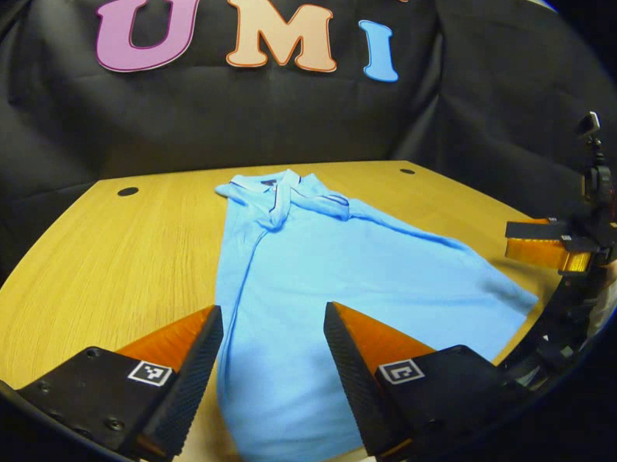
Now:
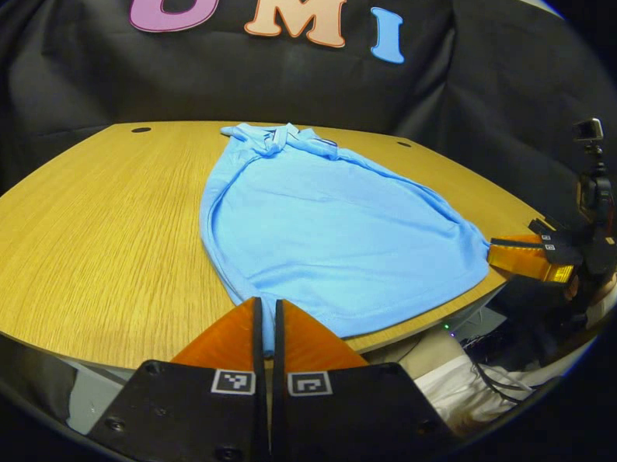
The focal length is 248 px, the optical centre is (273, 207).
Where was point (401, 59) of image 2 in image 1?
[395, 76]
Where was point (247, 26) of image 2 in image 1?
[229, 57]
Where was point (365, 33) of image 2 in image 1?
[356, 51]
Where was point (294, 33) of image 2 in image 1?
[281, 60]
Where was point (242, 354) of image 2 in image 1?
on the gripper
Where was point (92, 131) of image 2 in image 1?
[77, 191]
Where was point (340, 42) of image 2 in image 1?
[332, 65]
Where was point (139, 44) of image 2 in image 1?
[110, 88]
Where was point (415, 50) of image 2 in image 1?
[407, 63]
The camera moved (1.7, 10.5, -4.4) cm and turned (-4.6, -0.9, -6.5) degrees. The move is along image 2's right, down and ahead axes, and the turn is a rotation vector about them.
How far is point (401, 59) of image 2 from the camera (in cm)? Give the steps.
Same point in image 1: (395, 76)
Lens distortion: too large to triangulate
Estimated depth ≈ 67.1 cm
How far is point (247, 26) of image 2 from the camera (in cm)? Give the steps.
Same point in image 1: (229, 57)
Lens distortion: too large to triangulate
Estimated depth ≈ 54.3 cm
